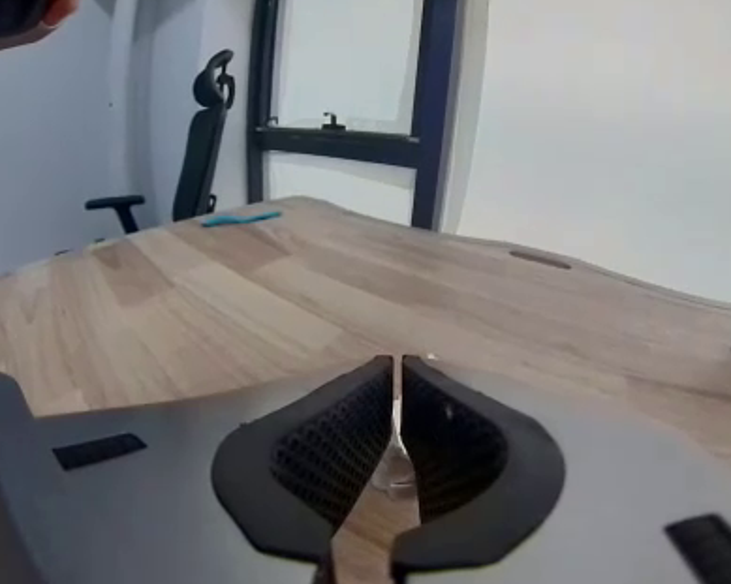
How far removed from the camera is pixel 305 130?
104.3 cm

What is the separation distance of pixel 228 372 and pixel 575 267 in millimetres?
559

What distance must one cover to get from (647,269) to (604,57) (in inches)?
25.48

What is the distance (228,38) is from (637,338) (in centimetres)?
155.2

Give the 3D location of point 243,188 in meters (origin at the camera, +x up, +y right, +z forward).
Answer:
(0.472, -0.600, 1.257)

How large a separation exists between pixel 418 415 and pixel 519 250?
0.523 meters

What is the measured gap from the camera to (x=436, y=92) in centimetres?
66.4

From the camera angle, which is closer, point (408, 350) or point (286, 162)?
point (408, 350)

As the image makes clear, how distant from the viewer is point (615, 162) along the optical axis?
0.556m

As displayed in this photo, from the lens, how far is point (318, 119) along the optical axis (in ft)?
3.372

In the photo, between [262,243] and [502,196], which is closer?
[262,243]

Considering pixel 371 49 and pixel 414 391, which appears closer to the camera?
pixel 414 391

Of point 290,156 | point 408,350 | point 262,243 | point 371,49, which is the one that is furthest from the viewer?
point 290,156

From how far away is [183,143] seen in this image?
1.095 metres

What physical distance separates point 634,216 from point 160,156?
7.032ft

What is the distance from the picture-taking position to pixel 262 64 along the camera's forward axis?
975mm

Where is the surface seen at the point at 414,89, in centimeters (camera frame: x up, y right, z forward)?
(65.9, 15.2, 76.0)

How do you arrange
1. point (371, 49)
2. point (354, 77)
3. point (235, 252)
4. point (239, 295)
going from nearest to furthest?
point (239, 295) < point (235, 252) < point (371, 49) < point (354, 77)

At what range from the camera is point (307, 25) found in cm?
83.2

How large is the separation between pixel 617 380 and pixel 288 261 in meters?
0.449

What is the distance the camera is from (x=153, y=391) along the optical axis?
218 millimetres

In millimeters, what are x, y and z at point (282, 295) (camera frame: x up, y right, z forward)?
(-7, -104, 359)

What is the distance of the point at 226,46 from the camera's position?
2.781ft
